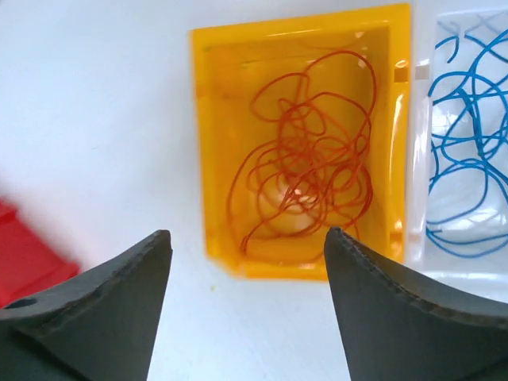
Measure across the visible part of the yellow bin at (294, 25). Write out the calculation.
True size: about 11.7 cm
Edges: (200, 154), (406, 139)
Size in the image = sqrt((406 - 200)^2 + (154 - 139)^2) = 207 px
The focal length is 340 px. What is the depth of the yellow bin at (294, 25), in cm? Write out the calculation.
Distance = focal length * true size / size in the image = 340 * 11.7 / 207 = 19.2 cm
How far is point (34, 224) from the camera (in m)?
0.355
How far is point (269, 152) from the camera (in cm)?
27.5
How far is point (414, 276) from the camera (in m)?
0.091
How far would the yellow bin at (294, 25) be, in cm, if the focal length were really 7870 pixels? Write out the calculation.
Distance = focal length * true size / size in the image = 7870 * 11.7 / 207 = 444.8 cm
